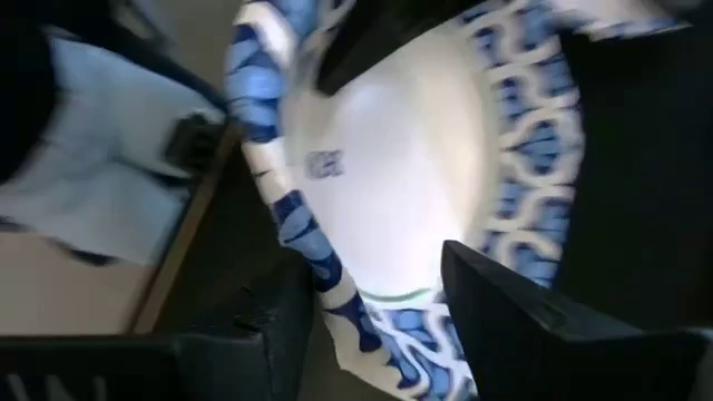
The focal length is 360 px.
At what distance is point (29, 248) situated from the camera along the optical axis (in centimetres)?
112.0

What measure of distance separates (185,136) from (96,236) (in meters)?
0.49

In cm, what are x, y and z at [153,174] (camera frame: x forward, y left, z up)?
(71.6, 40.6, 5.2)

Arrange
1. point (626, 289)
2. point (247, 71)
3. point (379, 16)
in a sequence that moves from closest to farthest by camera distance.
point (247, 71), point (379, 16), point (626, 289)

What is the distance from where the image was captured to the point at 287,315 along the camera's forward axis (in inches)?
2.88

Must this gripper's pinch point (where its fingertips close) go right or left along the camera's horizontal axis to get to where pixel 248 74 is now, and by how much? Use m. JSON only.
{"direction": "left", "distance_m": 0.041}

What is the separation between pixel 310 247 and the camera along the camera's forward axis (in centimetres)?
9.7

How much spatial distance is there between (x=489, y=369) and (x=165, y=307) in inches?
14.15

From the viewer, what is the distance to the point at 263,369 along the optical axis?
0.06 m

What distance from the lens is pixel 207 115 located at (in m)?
0.38

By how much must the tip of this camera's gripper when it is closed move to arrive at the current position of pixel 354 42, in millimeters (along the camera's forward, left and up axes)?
(23, 12, 76)

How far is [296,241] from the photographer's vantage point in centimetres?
9.8

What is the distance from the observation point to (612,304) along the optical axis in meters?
0.29

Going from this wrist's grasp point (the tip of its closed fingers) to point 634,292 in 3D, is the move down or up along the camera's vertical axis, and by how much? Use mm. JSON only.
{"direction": "down", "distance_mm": 56}

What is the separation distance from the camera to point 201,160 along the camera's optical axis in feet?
1.21

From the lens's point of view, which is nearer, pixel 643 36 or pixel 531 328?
pixel 531 328

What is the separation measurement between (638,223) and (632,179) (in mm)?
39

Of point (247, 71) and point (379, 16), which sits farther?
point (379, 16)

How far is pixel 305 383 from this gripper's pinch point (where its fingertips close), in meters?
0.26

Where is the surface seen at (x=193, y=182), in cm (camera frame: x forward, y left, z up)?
(37.7, 17.1, 1.9)

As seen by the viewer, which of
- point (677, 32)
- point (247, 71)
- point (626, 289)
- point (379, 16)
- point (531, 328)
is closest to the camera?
point (531, 328)

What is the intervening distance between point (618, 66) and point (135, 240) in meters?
0.80

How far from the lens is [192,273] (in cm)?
36.2

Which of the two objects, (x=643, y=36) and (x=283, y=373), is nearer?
(x=283, y=373)

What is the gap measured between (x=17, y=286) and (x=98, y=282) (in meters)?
0.26

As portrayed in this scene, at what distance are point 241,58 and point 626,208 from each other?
33.9cm

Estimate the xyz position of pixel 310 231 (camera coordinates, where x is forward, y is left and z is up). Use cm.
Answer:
(9.9, 1.3, -0.8)
